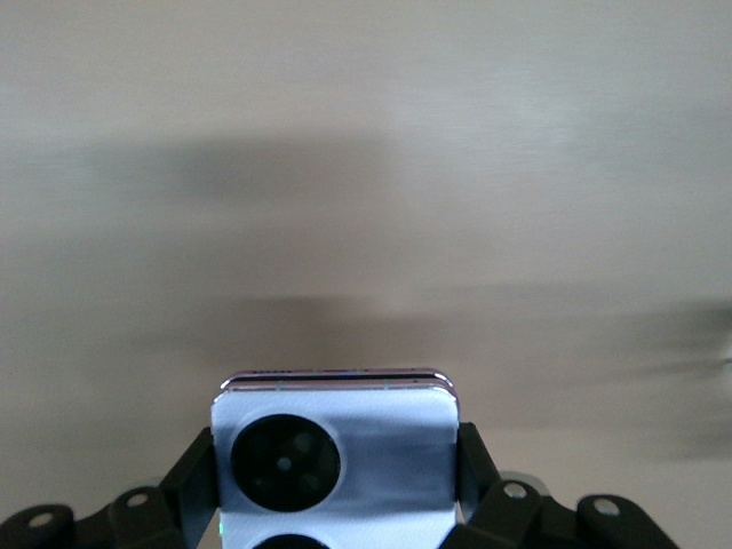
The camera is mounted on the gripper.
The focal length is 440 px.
Prompt: In terms of distance from the camera, does the point at column 260, row 81 exceed the point at column 157, row 453? Write 1 for yes and 0 for no.
Response: 0

Prompt: In terms of distance from the camera, does the point at column 96, row 488 exceed the point at column 671, row 249? Write 1 for yes and 0 for no.
Response: 1

Prompt: Work out how far the point at column 114, row 321 is from the camera's viewpoint.
Response: ~0.250 m

